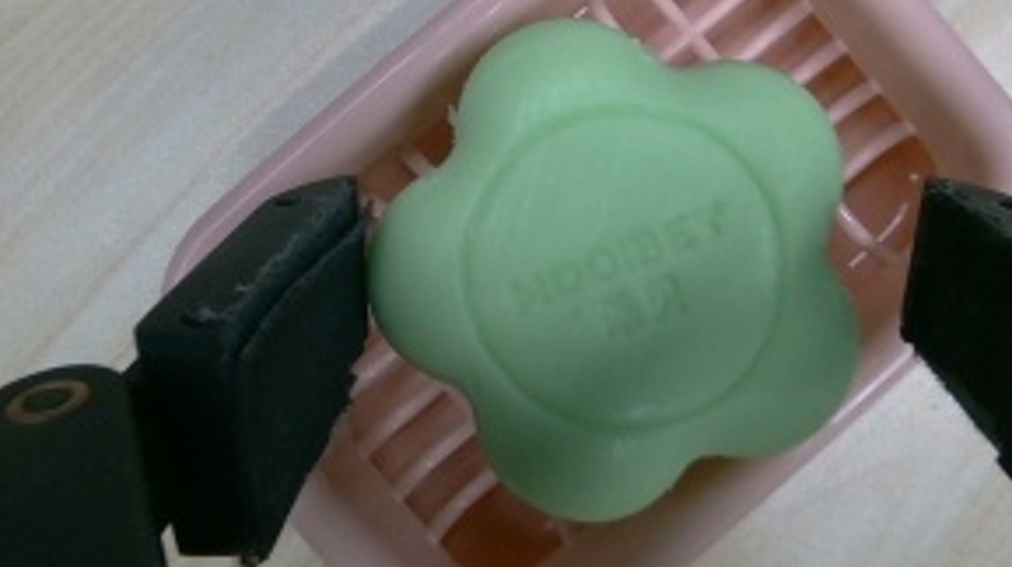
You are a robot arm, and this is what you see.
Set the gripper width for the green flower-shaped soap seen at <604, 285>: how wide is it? ~0.055 metres
